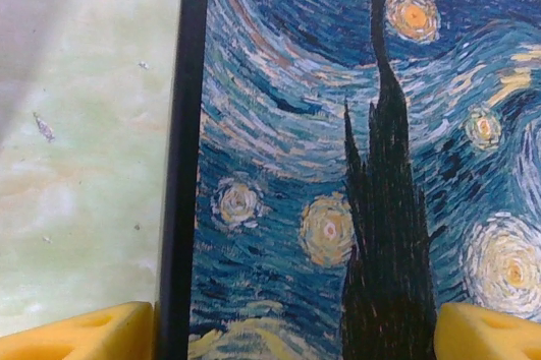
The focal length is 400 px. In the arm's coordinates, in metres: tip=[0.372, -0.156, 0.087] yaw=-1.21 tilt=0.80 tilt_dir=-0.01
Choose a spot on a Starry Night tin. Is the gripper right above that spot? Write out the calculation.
Starry Night tin: pixel (372, 132)
Going straight down, the gripper lands at: (294, 297)
Gap right in the picture ≈ 0.015 m
Gap up in the picture ≈ 0.039 m
Picture right, in the arm's axes = (cos(yaw), sin(yaw)) = (cos(-1.21), sin(-1.21)) = (0.353, -0.936)
Picture up, in the arm's axes = (-sin(yaw), cos(yaw)) = (0.936, 0.353)
Move = gap right * picture right + gap up * picture up = 0.015 * (0.353, -0.936) + 0.039 * (0.936, 0.353) = (0.042, 0.000) m
Goal = tip + move = (0.372, -0.156) + (0.042, 0.000) = (0.414, -0.156) m
Length of the move = sqrt(0.042^2 + 0.000^2) = 0.042 m
Lined up (within 0.02 m)? 0.042 >= 0.02, so no
